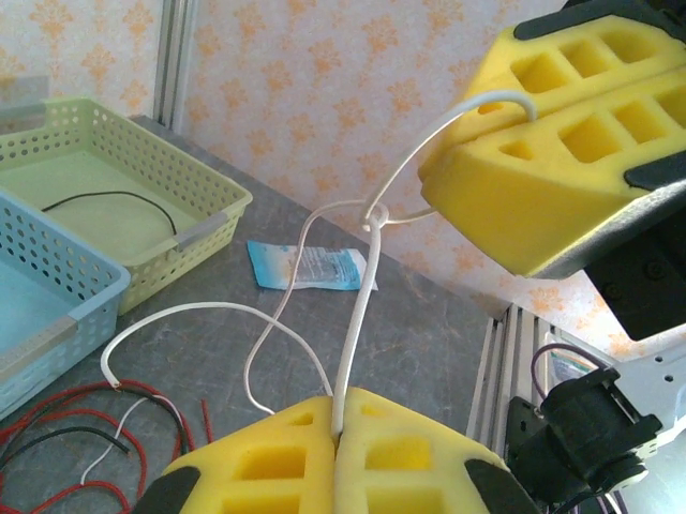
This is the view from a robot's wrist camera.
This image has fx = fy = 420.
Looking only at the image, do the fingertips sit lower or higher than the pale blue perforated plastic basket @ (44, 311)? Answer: lower
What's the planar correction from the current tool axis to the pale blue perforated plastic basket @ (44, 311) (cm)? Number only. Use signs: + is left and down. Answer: [28.5, 14.7]
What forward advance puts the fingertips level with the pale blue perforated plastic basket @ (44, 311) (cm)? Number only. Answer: 26.3
